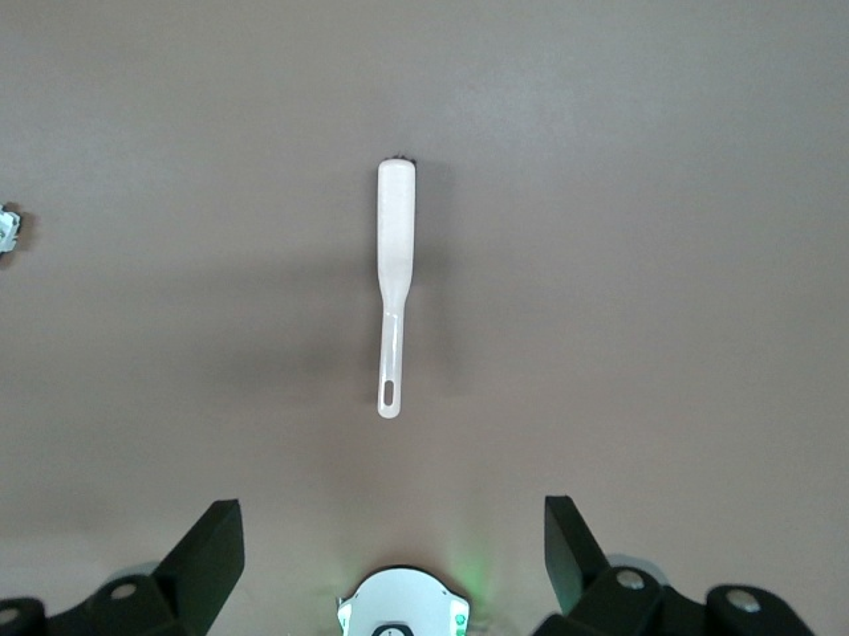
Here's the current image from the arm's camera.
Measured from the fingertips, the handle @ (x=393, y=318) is 42.7 centimeters away.
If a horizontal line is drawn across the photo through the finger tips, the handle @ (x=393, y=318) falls above it.
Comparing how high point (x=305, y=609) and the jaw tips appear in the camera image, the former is lower.
